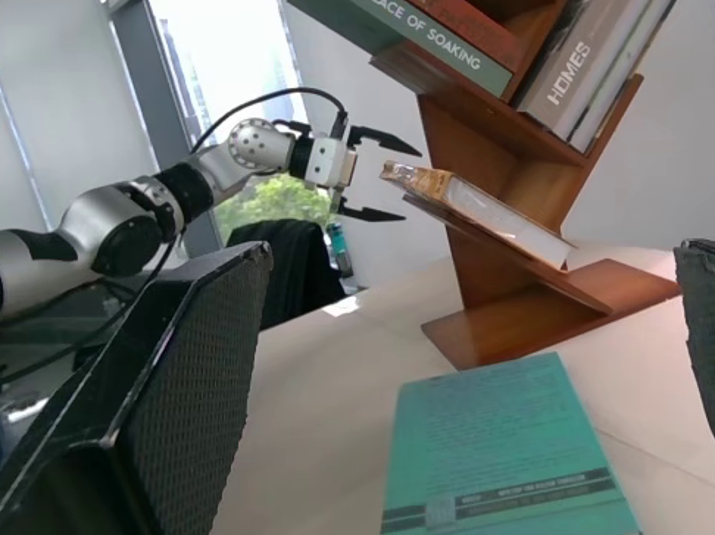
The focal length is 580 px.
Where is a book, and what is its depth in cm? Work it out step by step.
Pixel: (500, 465)
Edges: (390, 452), (603, 452)
Size in pixels = 603 - 390 = 213 px
Physical size: about 15.2 cm
Distance = focal length * physical size / size in pixels = 580 * 15.2 / 213 = 41.4 cm
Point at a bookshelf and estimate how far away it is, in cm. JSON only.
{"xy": [493, 152], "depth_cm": 68.9}
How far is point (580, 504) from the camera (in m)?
0.33
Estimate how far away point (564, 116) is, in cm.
55.4
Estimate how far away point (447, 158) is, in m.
0.67
